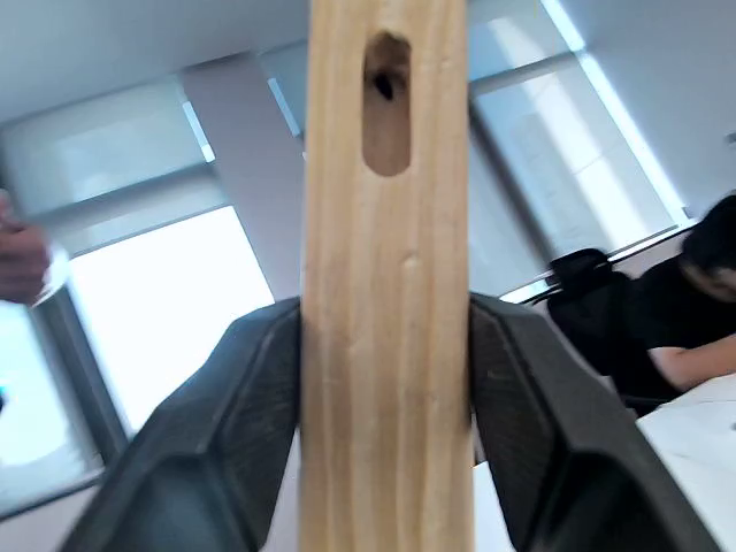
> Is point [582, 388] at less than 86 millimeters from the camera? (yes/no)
Yes.
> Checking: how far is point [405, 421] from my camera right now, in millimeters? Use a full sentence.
In camera coordinates, point [405, 421] has a depth of 79 millimeters.
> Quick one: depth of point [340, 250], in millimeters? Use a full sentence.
The estimated depth of point [340, 250] from the camera is 80 millimeters.
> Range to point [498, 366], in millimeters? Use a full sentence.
The image puts point [498, 366] at a depth of 68 millimeters.
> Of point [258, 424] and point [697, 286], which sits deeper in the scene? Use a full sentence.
In this photo, of point [258, 424] and point [697, 286], the more distant one is point [697, 286].
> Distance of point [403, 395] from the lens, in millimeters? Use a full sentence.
The depth of point [403, 395] is 79 millimeters.
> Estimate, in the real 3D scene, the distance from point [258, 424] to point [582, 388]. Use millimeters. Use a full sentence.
Taking depth into account, point [258, 424] and point [582, 388] are 56 millimeters apart.
